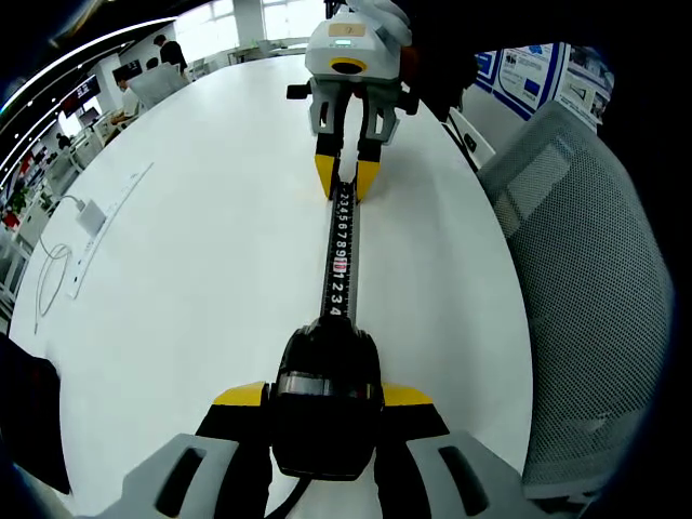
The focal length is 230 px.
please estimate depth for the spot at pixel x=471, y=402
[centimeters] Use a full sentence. Looking through the camera, the spot at pixel x=471, y=402 is about 13.9 centimeters away.
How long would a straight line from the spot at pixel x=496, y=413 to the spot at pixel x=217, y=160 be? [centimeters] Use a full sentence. The distance separating the spot at pixel x=496, y=413 and the spot at pixel x=217, y=160 is roughly 45.5 centimeters.
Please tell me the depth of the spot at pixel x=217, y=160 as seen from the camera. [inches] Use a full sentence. From the viewpoint of this photo, the spot at pixel x=217, y=160 is 11.3 inches away.
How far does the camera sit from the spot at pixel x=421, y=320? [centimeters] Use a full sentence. From where the picture was taken, the spot at pixel x=421, y=320 is about 17.5 centimeters away.
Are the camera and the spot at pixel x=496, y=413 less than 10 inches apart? Yes.
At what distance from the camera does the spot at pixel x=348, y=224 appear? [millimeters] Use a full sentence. The camera is separated from the spot at pixel x=348, y=224 by 211 millimeters.
